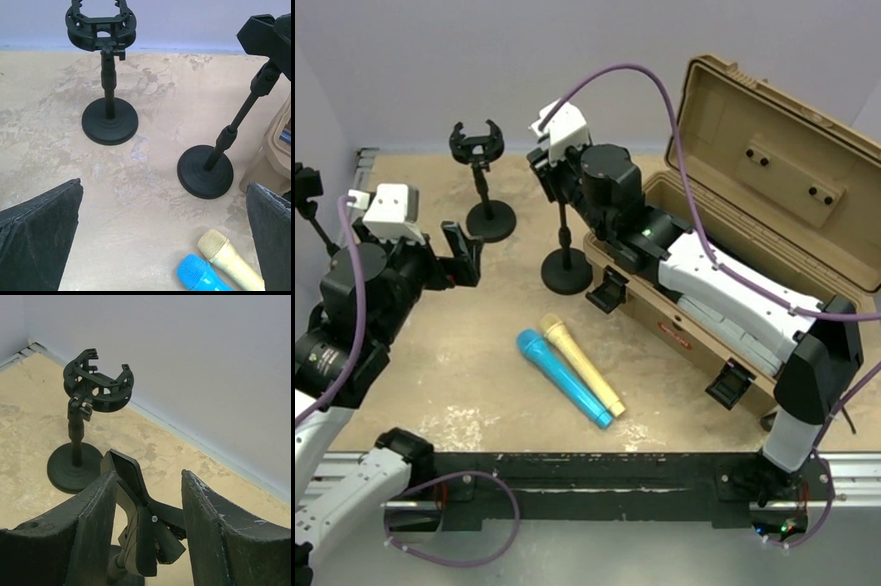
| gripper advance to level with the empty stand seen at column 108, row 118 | 0.302 m |
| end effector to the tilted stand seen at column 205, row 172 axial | 0.217 m |
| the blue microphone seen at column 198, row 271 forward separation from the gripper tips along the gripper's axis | 0.039 m |
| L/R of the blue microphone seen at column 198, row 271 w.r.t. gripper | right |
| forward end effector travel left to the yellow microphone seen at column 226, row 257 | 0.061 m |
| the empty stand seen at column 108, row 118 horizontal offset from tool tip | left 0.127 m |
